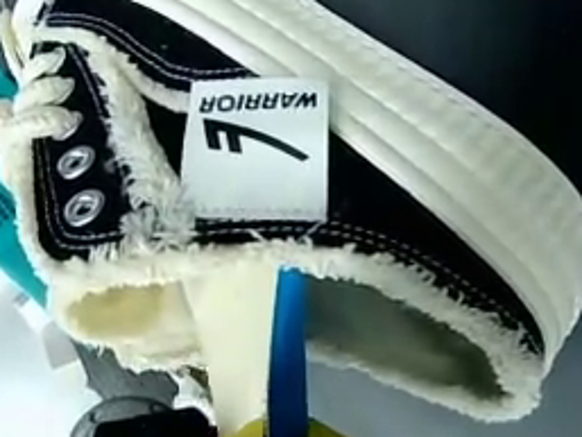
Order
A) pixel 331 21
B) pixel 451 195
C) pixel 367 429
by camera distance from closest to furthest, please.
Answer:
pixel 451 195, pixel 331 21, pixel 367 429

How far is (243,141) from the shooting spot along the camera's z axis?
10.4 cm

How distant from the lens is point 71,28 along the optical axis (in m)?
0.139

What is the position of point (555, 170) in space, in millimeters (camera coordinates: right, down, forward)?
(62, -11, 98)

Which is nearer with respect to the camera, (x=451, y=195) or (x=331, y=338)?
(x=451, y=195)

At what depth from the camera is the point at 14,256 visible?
16.01 inches

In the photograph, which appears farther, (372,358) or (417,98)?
(372,358)

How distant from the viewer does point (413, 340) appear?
13.1 centimetres

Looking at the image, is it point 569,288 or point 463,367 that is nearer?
point 569,288

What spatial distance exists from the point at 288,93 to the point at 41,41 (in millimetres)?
105

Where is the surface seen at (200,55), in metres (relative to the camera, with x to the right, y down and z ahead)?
(-0.024, -0.043, 0.120)

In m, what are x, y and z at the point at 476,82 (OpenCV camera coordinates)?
(0.048, -0.035, 0.112)

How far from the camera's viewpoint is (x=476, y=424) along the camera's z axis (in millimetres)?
249

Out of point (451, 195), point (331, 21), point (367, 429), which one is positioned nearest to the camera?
point (451, 195)

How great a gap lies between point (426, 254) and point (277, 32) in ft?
0.219

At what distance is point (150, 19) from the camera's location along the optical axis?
12.9 cm

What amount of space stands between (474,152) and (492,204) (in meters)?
0.012

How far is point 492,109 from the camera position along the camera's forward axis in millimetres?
114

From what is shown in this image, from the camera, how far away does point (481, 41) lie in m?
0.103

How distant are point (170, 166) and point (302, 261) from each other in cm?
4.0

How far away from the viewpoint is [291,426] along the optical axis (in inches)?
3.68

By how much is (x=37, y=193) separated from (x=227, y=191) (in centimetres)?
5.4

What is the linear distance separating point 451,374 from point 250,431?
61mm
